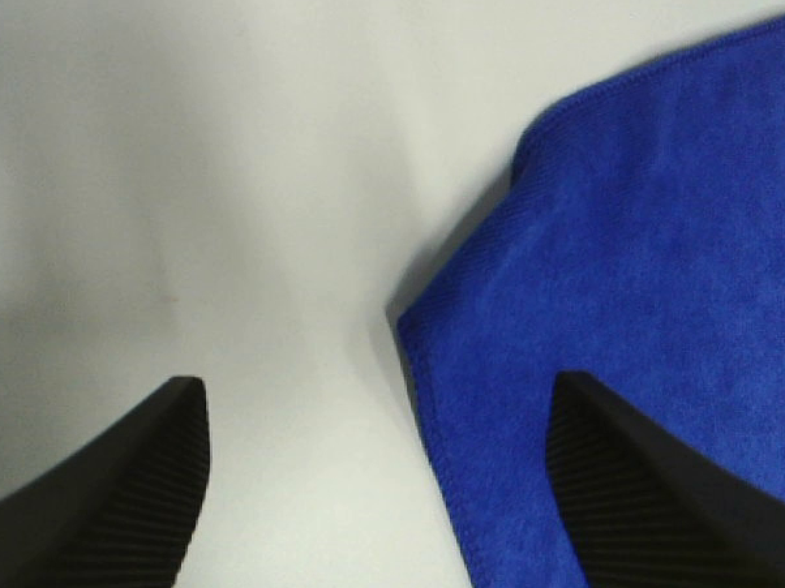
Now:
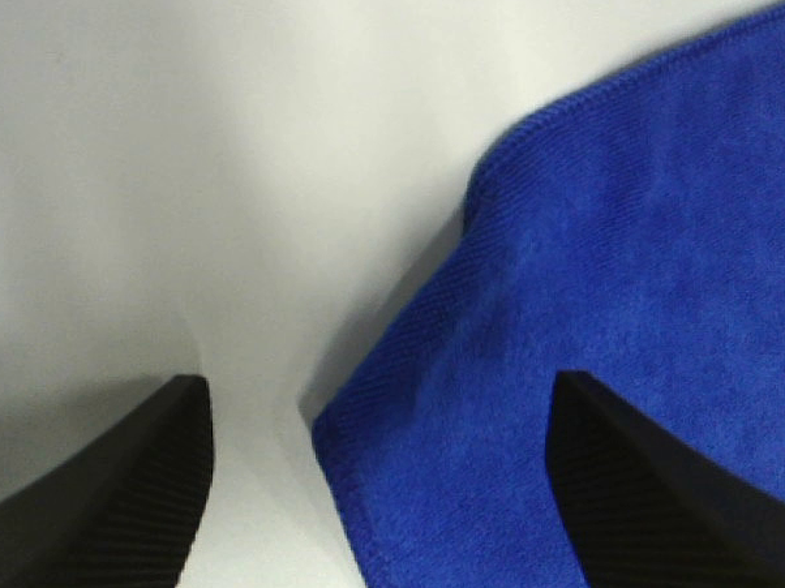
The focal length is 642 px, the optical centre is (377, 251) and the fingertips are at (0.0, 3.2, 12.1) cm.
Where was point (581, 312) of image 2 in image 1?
[598, 256]
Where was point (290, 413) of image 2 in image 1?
[378, 316]
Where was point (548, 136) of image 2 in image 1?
[578, 114]
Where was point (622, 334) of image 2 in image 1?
[629, 278]
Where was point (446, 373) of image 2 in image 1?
[497, 290]
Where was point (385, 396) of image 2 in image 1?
[454, 300]
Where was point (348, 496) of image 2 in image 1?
[423, 376]
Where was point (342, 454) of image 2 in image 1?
[421, 341]
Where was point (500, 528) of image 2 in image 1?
[529, 424]
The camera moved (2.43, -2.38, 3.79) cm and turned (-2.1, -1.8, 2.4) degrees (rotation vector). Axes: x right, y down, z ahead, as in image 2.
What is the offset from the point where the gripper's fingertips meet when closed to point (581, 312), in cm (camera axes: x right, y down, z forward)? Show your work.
Match in image 1: (598, 256)
Lens distortion: small
Without the rotation = (598, 256) rotated by (2.1, 1.8, -2.4) degrees = (620, 223)
Shift in y = 223 - 312 = -89 px
Pixels from centre = 223 - 251 = -28 px
Depth = (focal length × move down - pixels from centre × move ahead) / shift = (642 × (-2.38) - (-28) × 3.79) / (-89) = (-1527.96 - (-106.12)) / (-89) = -1421.84 / (-89) = 16.0 cm
Right of the camera = (x - centre x) × depth / focal length = (581 - 377) × 16.0 / 642 = 5.1 cm
Down from the camera = (y - centre y) × depth / focal length = (312 - 251) × 16.0 / 642 = 1.5 cm
Offset = (right, down, depth) - fingertips = (5.1, 1.5, 16.0) - (0.0, 3.2, 12.1) = (5.1, -1.7, 3.9) cm
Between the fingers? no
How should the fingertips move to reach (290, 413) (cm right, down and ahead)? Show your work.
Match in image 1: (378, 316)
Lens distortion: small
Without the rotation = (378, 316) rotated by (2.1, 1.8, -2.4) degrees = (400, 292)
Shift in y = 292 - 413 = -121 px
Pixels from centre = 292 - 251 = 41 px
Depth = (focal length × move down - pixels from centre × move ahead) / shift = (642 × (-2.38) - 41 × 3.79) / (-121) = (-1527.96 - 155.39) / (-121) = -1683.35 / (-121) = 13.9 cm
Right of the camera = (x - centre x) × depth / focal length = (290 - 377) × 13.9 / 642 = -1.9 cm
Down from the camera = (y - centre y) × depth / focal length = (413 - 251) × 13.9 / 642 = 3.5 cm
Offset = (right, down, depth) - fingertips = (-1.9, 3.5, 13.9) - (0.0, 3.2, 12.1) = (-1.9, 0.3, 1.8) cm
Between the fingers? no
